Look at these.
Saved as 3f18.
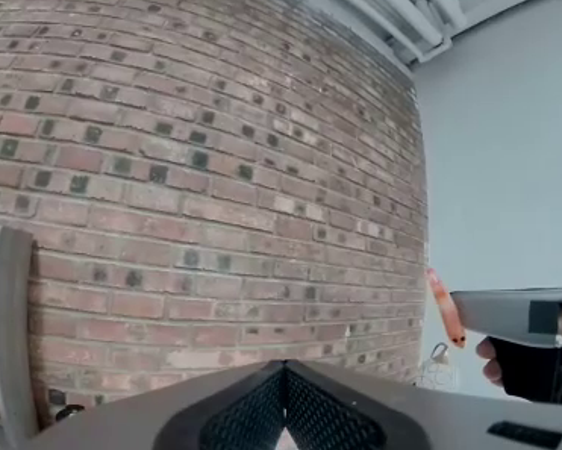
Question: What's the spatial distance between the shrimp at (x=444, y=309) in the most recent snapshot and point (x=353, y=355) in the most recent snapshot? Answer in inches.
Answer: 27.3 in.

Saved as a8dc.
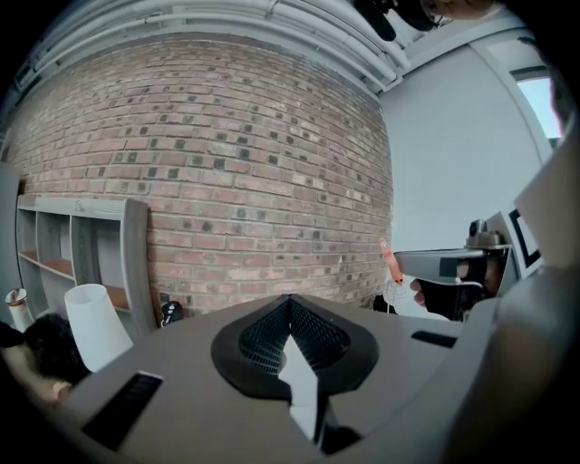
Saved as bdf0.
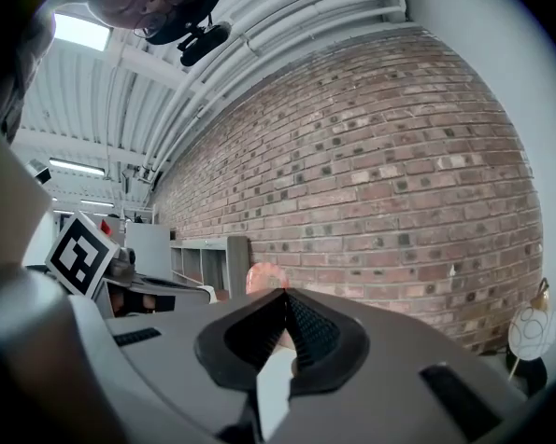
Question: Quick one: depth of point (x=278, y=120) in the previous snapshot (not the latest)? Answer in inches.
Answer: 20.2 in.

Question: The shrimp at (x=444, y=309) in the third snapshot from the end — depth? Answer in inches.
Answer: 4.6 in.

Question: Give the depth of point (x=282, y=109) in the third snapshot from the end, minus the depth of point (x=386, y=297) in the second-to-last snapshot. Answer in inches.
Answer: 6.9 in.

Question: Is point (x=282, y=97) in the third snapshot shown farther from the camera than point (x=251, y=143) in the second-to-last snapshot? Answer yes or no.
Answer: Yes.

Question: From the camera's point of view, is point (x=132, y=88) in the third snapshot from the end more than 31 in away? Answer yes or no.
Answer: No.

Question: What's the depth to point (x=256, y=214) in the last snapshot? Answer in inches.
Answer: 27.9 in.

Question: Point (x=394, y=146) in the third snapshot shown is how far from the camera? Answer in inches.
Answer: 14.5 in.

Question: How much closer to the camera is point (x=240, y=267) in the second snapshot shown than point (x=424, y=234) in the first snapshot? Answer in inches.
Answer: 19.8 in.

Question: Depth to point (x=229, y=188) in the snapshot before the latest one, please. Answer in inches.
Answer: 18.1 in.

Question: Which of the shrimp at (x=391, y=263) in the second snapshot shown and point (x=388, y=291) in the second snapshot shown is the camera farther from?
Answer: Point (x=388, y=291) in the second snapshot shown.

